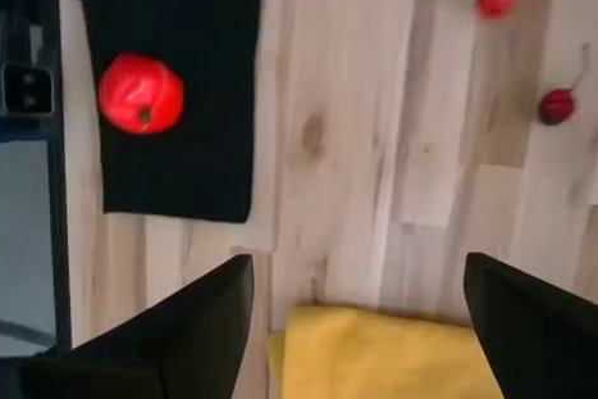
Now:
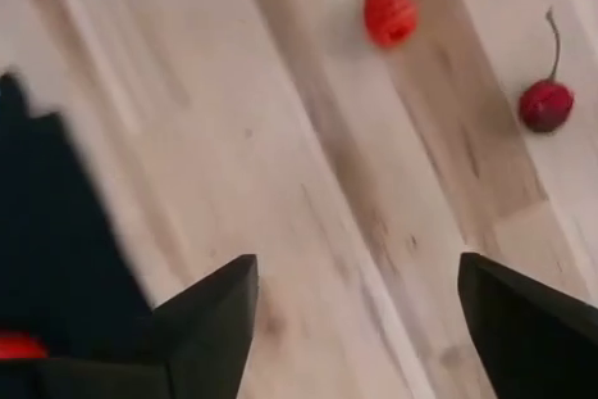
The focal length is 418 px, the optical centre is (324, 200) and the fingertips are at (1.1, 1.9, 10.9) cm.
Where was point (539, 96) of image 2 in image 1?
[556, 98]
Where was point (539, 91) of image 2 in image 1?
[558, 94]
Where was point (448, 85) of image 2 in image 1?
[507, 62]
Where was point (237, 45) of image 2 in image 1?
out of view
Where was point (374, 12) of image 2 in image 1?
out of view
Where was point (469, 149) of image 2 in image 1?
[493, 110]
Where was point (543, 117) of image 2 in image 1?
[550, 113]
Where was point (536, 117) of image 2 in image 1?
[546, 110]
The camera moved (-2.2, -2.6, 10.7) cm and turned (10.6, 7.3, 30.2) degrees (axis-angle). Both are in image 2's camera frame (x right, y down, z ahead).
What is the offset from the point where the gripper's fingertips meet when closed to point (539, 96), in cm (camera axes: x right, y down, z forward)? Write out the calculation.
In image 1: (556, 98)
Lens distortion: small
With the camera's turn undone = (556, 98) rotated by (-10.6, -7.3, -30.2) degrees = (429, 98)
Parallax in x = 429 - 539 = -110 px
Pixels from centre = 429 - 324 = 105 px
Depth = (focal length * move right - pixels from centre * move ahead) / parallax = (418 * (-2.2) - 105 * 10.7) / (-110) = (-919.6 - 1123.5) / (-110) = -2043.1 / (-110) = 18.6 cm
Right of the camera = (x - centre x) * depth / focal length = (539 - 324) * 18.6 / 418 = 9.6 cm
Down from the camera = (y - centre y) * depth / focal length = (96 - 200) * 18.6 / 418 = -4.6 cm
From the fingertips = (right, down, depth) - fingertips = (9.6, -4.6, 18.6) - (1.1, 1.9, 10.9) = (8.5, -6.5, 7.7) cm
Between the fingers? no
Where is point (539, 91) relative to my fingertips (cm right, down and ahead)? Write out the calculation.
In image 1: (558, 94)
Lens distortion: small
With the camera's turn undone = (558, 94) rotated by (-10.6, -7.3, -30.2) degrees = (429, 94)
Parallax in x = 429 - 539 = -110 px
Pixels from centre = 429 - 324 = 105 px
Depth = (focal length * move right - pixels from centre * move ahead) / parallax = (418 * (-2.2) - 105 * 10.7) / (-110) = (-919.6 - 1123.5) / (-110) = -2043.1 / (-110) = 18.6 cm
Right of the camera = (x - centre x) * depth / focal length = (539 - 324) * 18.6 / 418 = 9.6 cm
Down from the camera = (y - centre y) * depth / focal length = (91 - 200) * 18.6 / 418 = -4.9 cm
From the fingertips = (right, down, depth) - fingertips = (9.6, -4.9, 18.6) - (1.1, 1.9, 10.9) = (8.5, -6.8, 7.7) cm
Between the fingers? no
